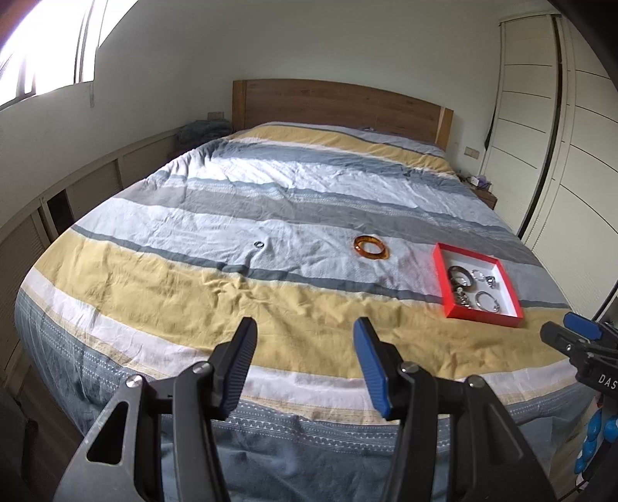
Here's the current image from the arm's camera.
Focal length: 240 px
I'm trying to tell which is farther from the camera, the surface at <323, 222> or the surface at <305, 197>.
surface at <305, 197>
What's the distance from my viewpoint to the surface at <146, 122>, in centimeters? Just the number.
120.8
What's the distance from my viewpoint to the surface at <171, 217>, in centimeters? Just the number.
55.6
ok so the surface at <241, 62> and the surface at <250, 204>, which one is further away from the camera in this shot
surface at <241, 62>
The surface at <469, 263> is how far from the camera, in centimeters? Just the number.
51.2
